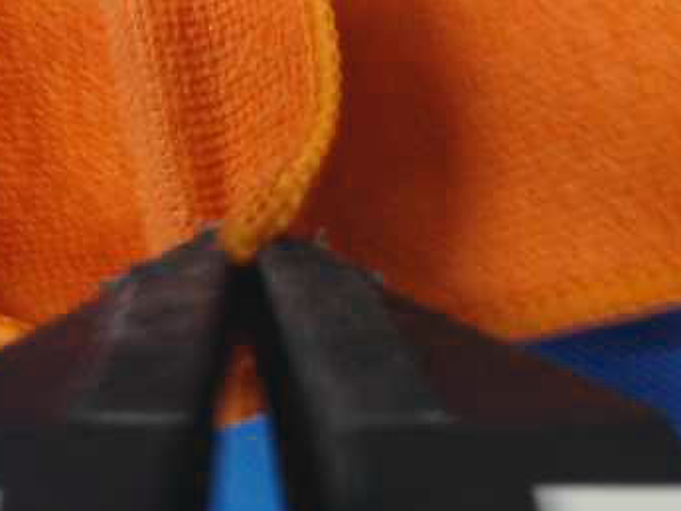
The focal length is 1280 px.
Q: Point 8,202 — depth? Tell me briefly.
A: Roughly 187 mm.
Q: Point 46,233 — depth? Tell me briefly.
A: Roughly 187 mm.
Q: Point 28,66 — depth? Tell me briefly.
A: Roughly 188 mm.
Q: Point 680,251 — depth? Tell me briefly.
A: Roughly 190 mm.
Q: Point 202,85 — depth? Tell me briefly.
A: Roughly 178 mm.
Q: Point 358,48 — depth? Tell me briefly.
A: Roughly 192 mm.
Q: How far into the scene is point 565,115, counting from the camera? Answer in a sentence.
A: The camera is 191 mm from point 565,115.
